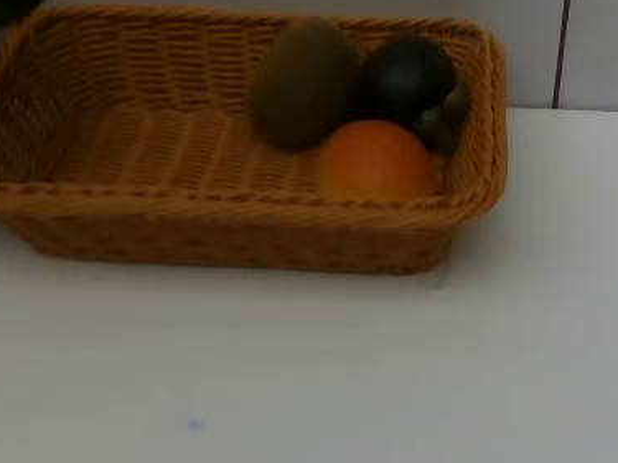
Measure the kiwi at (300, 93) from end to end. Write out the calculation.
True size ≈ 8.8 cm
Edge pixels: (282, 148), (324, 20)
Size in pixels = √((324 − 282)² + (148 − 20)²) = 135 px
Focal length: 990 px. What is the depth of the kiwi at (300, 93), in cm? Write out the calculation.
Depth = focal length × true size / size in pixels = 990 × 8.8 / 135 = 64.5 cm
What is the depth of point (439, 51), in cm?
66.6
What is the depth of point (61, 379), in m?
0.546
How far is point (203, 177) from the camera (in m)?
0.670
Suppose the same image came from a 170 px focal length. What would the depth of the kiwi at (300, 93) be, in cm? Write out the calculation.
Depth = focal length × true size / size in pixels = 170 × 8.8 / 135 = 11.1 cm
